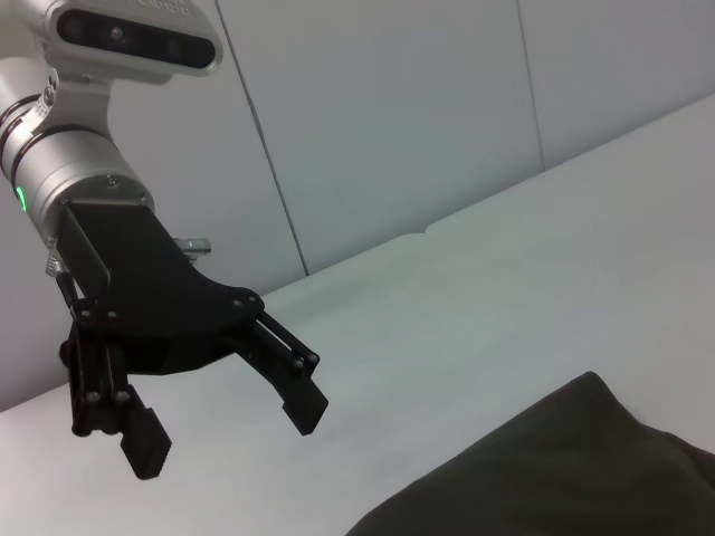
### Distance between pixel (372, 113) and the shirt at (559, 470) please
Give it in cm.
52.7 cm or so.

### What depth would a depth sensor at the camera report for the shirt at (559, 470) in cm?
That's 43.2 cm.

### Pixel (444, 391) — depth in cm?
It's roughly 54.2 cm from the lens.

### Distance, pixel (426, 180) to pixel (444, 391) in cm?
I'd say 40.8 cm.

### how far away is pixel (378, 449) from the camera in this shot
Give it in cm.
I'd say 49.9 cm.

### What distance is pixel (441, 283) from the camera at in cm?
Around 72.0 cm.

